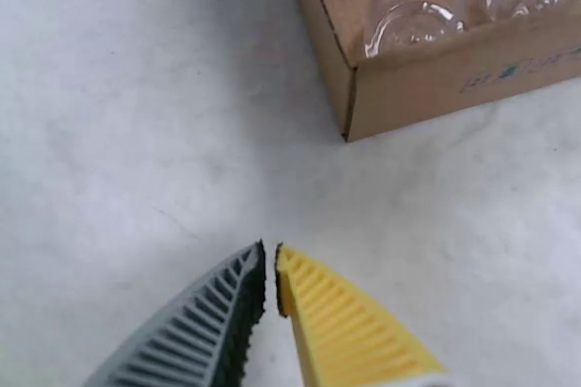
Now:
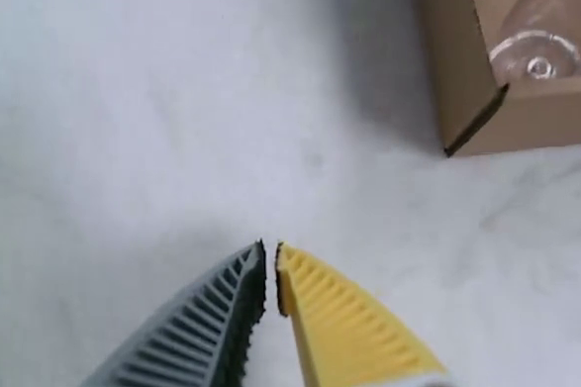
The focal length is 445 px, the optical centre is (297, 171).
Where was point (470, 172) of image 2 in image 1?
[373, 154]
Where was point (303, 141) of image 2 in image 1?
[213, 152]
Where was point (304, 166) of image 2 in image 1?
[217, 177]
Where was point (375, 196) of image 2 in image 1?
[288, 193]
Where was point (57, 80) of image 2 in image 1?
out of view
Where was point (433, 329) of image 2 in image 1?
hidden
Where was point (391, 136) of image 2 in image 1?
[295, 133]
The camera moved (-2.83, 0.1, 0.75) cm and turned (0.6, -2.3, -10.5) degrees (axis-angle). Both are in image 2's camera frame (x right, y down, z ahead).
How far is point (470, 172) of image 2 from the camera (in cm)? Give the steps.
In image 1: (373, 154)
Lens distortion: small
Without the rotation = (373, 154) rotated by (-0.6, 2.3, 10.5) degrees = (393, 174)
Shift in x = 393 − 470 = -77 px
Pixels from centre = 393 − 297 = 96 px
Depth = (focal length × move right − pixels from centre × move ahead) ÷ shift = (445 × (-2.83) − 96 × 0.75) ÷ (-77) = (-1259.35 − 72) ÷ (-77) = -1331.35 ÷ (-77) = 17.3 cm
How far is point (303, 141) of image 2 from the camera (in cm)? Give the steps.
In image 1: (213, 152)
Lens distortion: small
Without the rotation = (213, 152) rotated by (-0.6, 2.3, 10.5) degrees = (236, 143)
Shift in x = 236 − 303 = -67 px
Pixels from centre = 236 − 297 = -61 px
Depth = (focal length × move right − pixels from centre × move ahead) ÷ shift = (445 × (-2.83) − (-61) × 0.75) ÷ (-67) = (-1259.35 − (-45.75)) ÷ (-67) = -1213.6 ÷ (-67) = 18.1 cm
